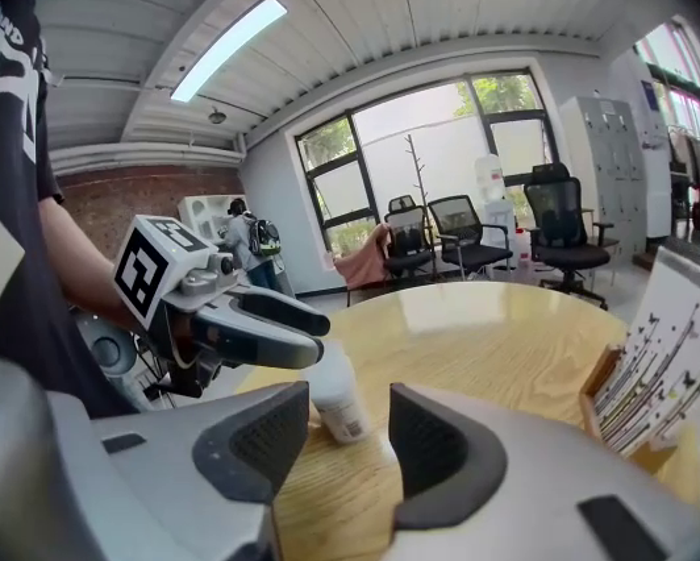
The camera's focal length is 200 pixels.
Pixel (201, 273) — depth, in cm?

14.4 cm

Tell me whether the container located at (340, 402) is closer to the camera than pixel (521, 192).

yes

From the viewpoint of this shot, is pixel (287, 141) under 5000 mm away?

yes

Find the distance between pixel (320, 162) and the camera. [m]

2.898 m

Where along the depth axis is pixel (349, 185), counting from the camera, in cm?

287.0 cm

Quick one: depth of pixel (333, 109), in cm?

235.1 cm

